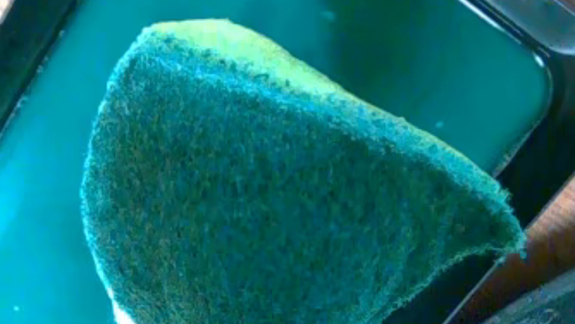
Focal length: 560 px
distance camera to the spot at x=85, y=243 (centimetres) = 23
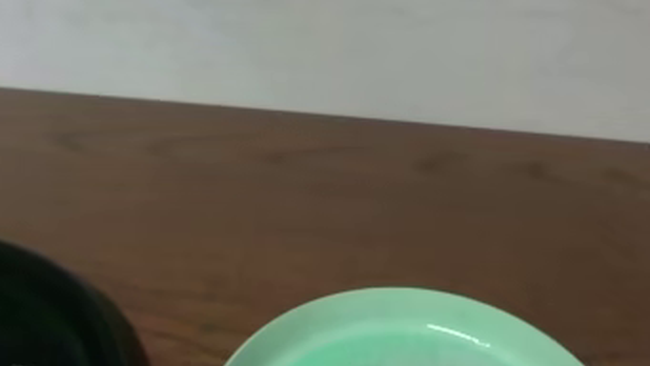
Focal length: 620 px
distance camera to the spot at x=164, y=342 (centimetres) = 35
